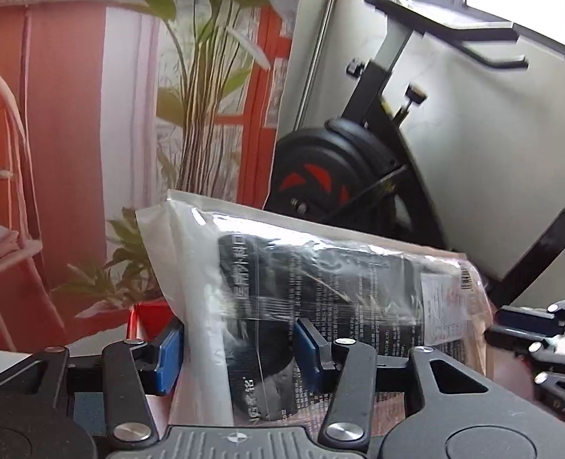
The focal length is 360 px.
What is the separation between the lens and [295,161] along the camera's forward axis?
3.472ft

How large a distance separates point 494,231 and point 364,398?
1.091 m

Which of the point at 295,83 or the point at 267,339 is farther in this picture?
the point at 295,83

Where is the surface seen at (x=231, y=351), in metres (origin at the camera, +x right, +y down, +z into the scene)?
(-0.021, 0.051, 0.144)

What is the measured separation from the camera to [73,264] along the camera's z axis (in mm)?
535

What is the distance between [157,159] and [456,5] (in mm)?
1098

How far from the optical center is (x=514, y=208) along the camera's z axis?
901mm

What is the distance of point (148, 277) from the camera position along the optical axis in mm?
658

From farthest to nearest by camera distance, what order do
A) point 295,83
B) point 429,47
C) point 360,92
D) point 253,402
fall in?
point 295,83 → point 429,47 → point 360,92 → point 253,402

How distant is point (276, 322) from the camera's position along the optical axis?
159 mm

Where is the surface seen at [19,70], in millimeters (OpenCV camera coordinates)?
(-318, -205, 327)

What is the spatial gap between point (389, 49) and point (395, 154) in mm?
265

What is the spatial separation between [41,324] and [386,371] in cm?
64.3

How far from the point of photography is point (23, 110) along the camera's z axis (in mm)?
359

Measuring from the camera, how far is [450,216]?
3.508 ft

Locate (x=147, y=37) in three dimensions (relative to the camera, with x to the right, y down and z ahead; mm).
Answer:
(-185, -280, 439)

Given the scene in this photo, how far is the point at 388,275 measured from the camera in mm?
214

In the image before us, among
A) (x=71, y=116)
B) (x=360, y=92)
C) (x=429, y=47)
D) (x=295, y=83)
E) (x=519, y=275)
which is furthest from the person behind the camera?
(x=295, y=83)

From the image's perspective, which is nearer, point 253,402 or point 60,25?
point 253,402

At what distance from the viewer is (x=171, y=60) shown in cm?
49.2

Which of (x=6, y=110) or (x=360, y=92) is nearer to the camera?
(x=6, y=110)

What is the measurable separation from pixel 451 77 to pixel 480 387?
110.5 cm

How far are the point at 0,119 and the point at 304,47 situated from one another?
3.362 feet
